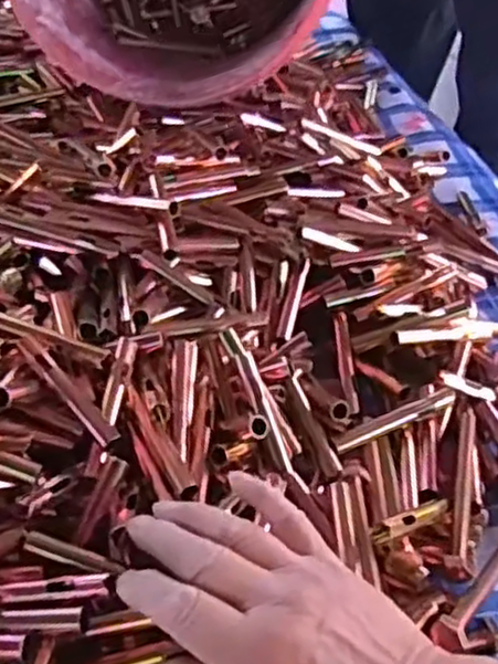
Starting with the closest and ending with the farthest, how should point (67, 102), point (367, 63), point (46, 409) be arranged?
point (46, 409)
point (67, 102)
point (367, 63)

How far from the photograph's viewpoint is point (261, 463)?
0.443 m

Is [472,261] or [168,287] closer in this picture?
[168,287]

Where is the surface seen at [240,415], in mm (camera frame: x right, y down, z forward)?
(-5, 49, 475)

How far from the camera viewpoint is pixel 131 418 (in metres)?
0.434

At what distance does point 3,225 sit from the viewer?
1.682ft

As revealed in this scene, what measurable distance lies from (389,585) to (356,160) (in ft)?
1.201

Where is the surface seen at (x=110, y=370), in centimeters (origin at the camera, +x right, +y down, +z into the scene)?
(-7.6, 2.1, 43.8)

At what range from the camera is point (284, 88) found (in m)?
0.803

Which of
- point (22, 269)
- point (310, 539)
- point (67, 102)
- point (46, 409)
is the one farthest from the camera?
point (67, 102)

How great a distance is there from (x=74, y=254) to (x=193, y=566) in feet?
0.849

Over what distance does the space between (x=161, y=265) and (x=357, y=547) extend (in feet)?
0.725

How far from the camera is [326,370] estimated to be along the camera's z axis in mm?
533

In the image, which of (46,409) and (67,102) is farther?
(67,102)

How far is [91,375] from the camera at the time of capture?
0.441 metres

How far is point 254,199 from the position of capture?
1.915 ft

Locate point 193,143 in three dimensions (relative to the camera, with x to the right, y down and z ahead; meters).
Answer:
(-0.045, -0.155, 0.643)

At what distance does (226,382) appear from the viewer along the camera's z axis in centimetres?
48.0

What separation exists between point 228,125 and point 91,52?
14.7 cm

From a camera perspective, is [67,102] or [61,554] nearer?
[61,554]

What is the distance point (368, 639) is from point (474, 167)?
1.837 ft

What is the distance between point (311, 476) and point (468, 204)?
0.363m

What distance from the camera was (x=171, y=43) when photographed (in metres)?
0.772
